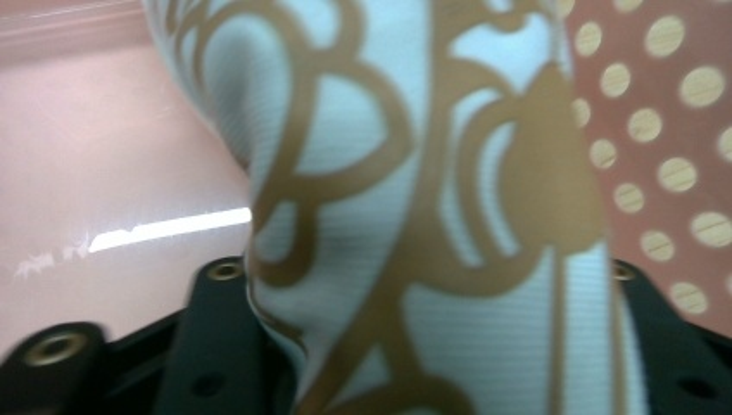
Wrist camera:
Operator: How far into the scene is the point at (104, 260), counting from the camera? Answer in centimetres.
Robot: Looks like 11 centimetres.
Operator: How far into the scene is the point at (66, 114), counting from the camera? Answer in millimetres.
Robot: Estimated at 127 millimetres.
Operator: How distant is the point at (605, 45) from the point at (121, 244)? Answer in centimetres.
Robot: It comes to 15 centimetres.
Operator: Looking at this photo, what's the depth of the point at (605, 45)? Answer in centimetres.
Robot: The camera is 10 centimetres from the point at (605, 45).
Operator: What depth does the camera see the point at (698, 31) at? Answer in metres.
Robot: About 0.08 metres.
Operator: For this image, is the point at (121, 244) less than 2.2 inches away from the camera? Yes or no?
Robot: no
